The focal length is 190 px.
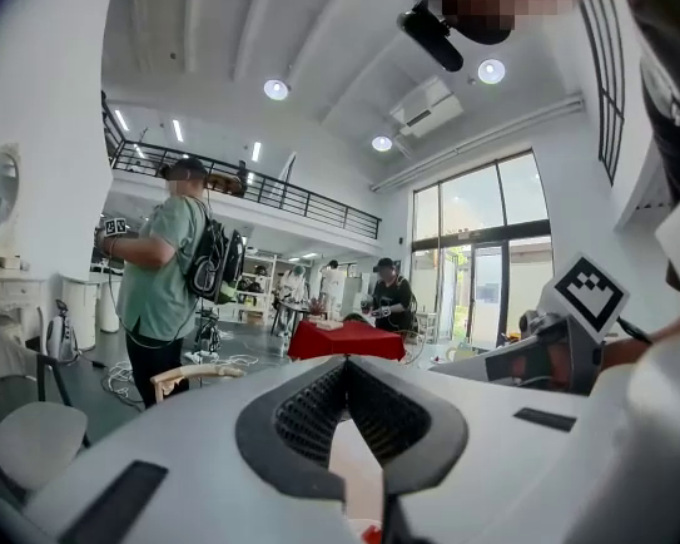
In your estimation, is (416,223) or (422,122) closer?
(422,122)

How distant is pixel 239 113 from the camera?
134.12 inches

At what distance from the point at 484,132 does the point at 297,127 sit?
14.631ft

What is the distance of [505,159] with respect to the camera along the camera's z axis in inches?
119.55

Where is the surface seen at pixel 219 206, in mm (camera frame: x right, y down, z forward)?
(-2591, -1387, 3569)

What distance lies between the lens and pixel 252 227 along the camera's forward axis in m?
4.205

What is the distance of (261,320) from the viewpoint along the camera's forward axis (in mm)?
4184

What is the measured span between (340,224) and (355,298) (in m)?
2.250

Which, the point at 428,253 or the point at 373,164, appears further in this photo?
the point at 373,164

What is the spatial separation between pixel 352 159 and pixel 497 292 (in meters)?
5.239

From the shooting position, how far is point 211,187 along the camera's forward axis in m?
3.673

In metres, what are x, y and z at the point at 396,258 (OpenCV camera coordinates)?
(1.596, -0.366, 5.240)

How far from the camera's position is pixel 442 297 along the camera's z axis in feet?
13.936

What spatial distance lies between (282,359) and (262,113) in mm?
5302

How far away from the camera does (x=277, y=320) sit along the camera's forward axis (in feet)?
11.350

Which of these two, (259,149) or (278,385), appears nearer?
(278,385)

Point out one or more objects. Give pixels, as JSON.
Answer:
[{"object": "green shirt", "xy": [160, 270]}]

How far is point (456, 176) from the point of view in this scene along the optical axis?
13.544 feet
